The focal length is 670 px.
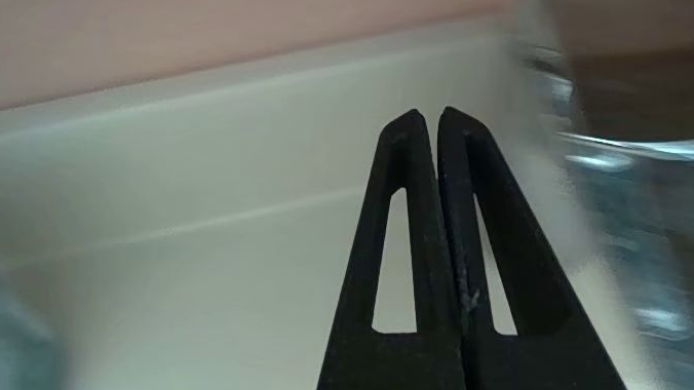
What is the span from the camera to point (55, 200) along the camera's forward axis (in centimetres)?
28.4

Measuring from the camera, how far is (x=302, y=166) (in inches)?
11.57

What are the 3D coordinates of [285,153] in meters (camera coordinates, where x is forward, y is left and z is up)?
(0.286, 0.026, 0.018)

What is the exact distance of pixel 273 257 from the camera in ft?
0.992

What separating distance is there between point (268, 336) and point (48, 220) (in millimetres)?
108

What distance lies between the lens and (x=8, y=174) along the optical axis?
26.9cm

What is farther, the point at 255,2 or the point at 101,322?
the point at 101,322

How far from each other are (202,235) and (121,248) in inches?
1.49

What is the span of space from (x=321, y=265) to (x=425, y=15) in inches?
4.63

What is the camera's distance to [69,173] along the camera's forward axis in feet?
0.899

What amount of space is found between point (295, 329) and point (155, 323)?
0.062 metres

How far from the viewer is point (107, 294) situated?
303 mm

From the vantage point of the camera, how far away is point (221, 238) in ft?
1.020

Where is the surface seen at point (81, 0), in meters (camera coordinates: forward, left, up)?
(0.223, 0.090, 0.066)

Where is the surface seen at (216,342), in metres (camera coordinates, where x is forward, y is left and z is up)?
(0.285, 0.055, -0.062)

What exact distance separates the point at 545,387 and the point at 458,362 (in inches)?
0.42

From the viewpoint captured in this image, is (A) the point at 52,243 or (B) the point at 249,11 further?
(A) the point at 52,243

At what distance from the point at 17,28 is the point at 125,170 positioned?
0.239 ft

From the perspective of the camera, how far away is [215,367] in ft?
0.915

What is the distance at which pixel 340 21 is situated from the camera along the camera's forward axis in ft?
0.818
